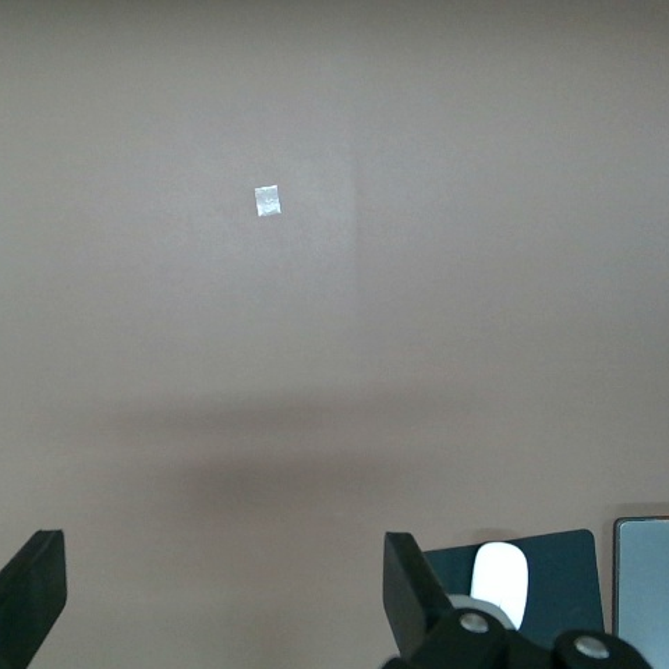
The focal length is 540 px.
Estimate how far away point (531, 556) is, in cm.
59.8
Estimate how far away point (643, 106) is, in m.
0.541
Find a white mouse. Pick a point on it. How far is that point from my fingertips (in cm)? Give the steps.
Where the fingertips would meet: pixel (225, 544), depth ≈ 16.4 cm
White mouse: pixel (501, 563), depth ≈ 59.0 cm
Forward = object depth - fingertip depth = 59.0 - 16.4 = 42.6 cm
Right of the fingertips ≈ 27.6 cm
Down from the fingertips ≈ 18.4 cm
Total distance = √(forward² + right² + down²) = √(42.6² + 27.6² + 18.4²) = 54.0 cm
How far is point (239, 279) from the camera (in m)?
0.579
